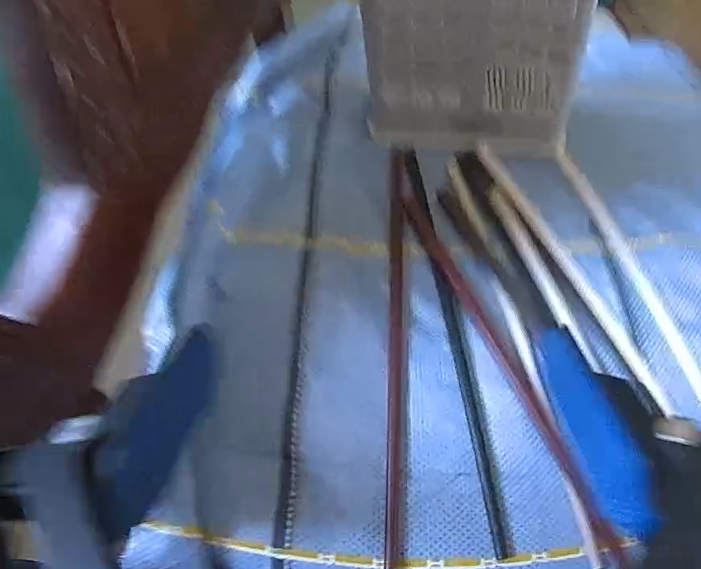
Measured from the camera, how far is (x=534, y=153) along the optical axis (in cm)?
32.4

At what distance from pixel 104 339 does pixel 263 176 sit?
0.182m

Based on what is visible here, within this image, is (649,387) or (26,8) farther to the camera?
(649,387)

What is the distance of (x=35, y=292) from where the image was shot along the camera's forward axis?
0.157 m

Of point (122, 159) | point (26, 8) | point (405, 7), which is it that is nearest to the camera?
point (26, 8)

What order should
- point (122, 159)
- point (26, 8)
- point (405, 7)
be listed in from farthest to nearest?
point (405, 7) → point (122, 159) → point (26, 8)

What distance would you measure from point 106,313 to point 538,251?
0.744ft

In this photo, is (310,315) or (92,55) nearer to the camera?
(92,55)

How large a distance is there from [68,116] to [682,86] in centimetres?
49.1

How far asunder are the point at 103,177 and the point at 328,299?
0.133 meters

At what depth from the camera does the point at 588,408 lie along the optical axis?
0.300ft

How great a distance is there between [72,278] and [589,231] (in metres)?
0.277

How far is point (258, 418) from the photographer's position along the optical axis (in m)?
0.228

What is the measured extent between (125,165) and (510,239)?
0.695 ft

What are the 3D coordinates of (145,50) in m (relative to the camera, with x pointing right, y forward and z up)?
(-0.101, 0.204, 0.108)

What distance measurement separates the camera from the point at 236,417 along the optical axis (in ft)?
0.751

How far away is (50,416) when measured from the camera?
14.2 centimetres

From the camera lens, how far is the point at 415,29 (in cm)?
26.5

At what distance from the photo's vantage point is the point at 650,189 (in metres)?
0.297

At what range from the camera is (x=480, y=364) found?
0.237 m

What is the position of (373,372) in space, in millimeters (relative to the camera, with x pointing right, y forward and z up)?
(11, 240, -43)

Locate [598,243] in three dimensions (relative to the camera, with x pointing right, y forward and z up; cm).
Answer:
(15.1, 27.4, 2.2)
